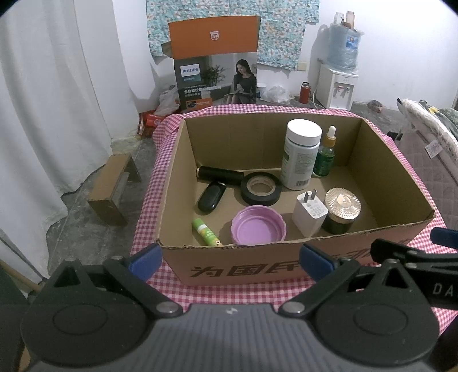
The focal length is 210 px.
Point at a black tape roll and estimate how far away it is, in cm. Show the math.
Position in the image: (252, 194)
Opposite edges: (240, 187), (281, 190)
Apparent span = sqrt((281 - 240)**2 + (190 - 187)**2) = 41 px
Actual span ~ 6.6 cm
Distance from the camera = focal length * actual span / apparent span = 210 * 6.6 / 41 = 33.8 cm
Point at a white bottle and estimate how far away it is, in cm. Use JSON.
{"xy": [302, 133], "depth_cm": 27.8}
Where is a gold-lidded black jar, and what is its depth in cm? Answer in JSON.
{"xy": [342, 204], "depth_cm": 27.0}
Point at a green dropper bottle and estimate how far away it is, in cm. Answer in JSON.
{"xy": [325, 156], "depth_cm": 33.6}
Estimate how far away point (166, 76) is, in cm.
159.3
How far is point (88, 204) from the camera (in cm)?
98.2
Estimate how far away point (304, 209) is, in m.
0.27
